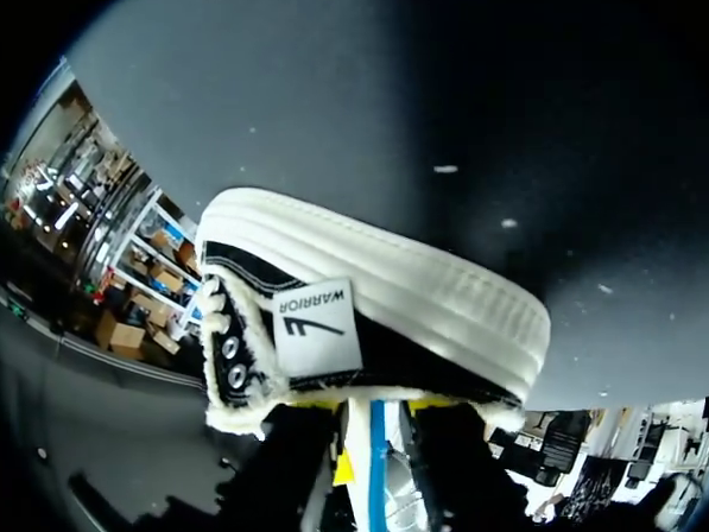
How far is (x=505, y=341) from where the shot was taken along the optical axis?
0.241ft

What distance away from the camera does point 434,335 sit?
8.1 cm

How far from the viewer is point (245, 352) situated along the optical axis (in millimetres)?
106

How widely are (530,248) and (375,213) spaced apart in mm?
56

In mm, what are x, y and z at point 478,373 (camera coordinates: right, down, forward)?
(43, 37, 73)

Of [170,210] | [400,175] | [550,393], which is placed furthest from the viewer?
[170,210]

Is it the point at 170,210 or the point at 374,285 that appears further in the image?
the point at 170,210

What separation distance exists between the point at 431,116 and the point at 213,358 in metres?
0.138

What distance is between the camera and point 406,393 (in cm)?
7.6

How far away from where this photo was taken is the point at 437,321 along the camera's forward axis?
82 millimetres

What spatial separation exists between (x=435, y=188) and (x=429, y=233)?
23 mm

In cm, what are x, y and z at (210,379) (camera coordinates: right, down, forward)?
(-7.4, 5.5, 10.2)

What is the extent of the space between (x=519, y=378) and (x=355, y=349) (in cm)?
6.5

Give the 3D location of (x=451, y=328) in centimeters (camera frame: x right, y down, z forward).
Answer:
(3.4, 2.1, 8.0)

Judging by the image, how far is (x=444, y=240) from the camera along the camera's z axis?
3.30 inches

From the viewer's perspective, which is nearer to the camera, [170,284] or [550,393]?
[550,393]

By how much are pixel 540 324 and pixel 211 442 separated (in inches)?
193.70

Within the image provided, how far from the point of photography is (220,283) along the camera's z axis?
0.140 m

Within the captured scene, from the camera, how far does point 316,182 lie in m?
0.096

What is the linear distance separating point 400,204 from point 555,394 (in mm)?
230

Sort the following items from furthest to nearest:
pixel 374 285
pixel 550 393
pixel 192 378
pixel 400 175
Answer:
pixel 192 378 → pixel 550 393 → pixel 374 285 → pixel 400 175

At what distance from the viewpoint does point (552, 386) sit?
0.138m

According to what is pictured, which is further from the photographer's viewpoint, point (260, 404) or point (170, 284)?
point (170, 284)
